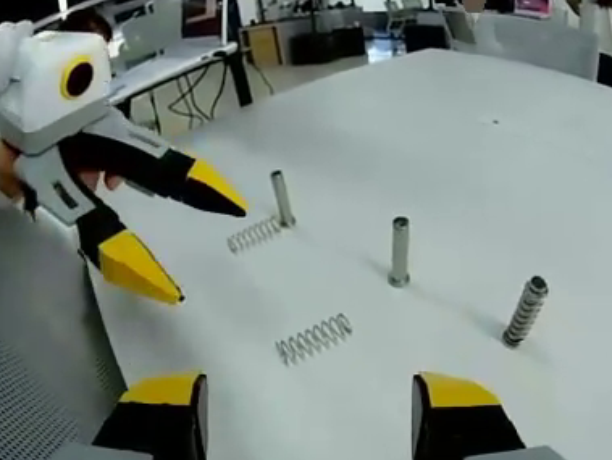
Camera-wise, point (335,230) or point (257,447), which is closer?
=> Point (257,447)
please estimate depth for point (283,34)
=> Approximately 4653 mm
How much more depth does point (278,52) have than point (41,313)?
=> Approximately 4579 mm
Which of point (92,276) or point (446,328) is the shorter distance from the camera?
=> Point (446,328)
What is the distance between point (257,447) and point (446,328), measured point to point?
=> Approximately 146 mm
